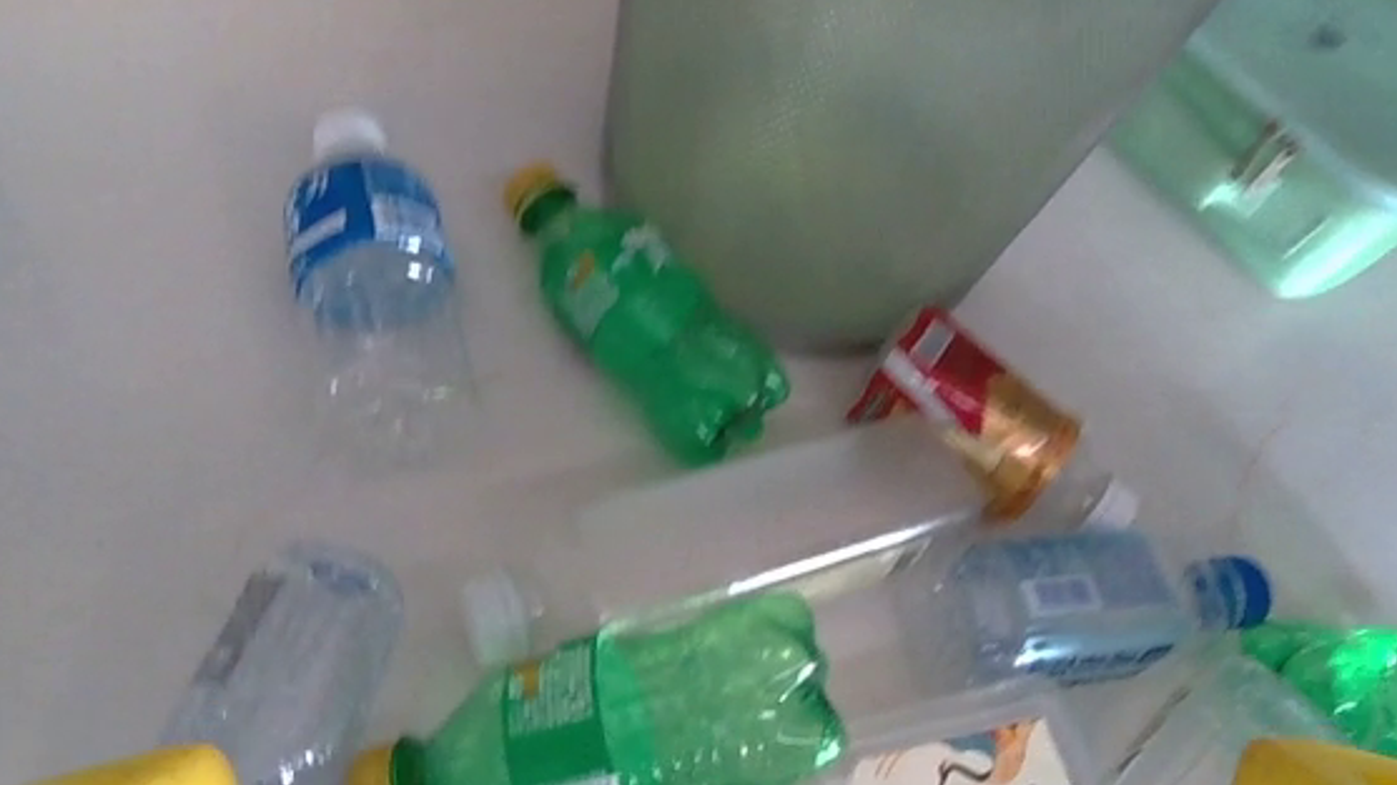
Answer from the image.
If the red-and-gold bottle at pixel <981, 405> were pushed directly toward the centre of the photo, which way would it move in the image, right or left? left
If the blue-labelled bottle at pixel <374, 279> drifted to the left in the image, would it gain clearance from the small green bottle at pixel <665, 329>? yes
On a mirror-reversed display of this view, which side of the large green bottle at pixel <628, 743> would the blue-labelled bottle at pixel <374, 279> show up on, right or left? right
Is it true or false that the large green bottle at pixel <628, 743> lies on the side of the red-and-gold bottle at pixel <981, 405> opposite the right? true
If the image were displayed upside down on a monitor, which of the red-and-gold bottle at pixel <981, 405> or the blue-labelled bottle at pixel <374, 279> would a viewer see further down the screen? the blue-labelled bottle
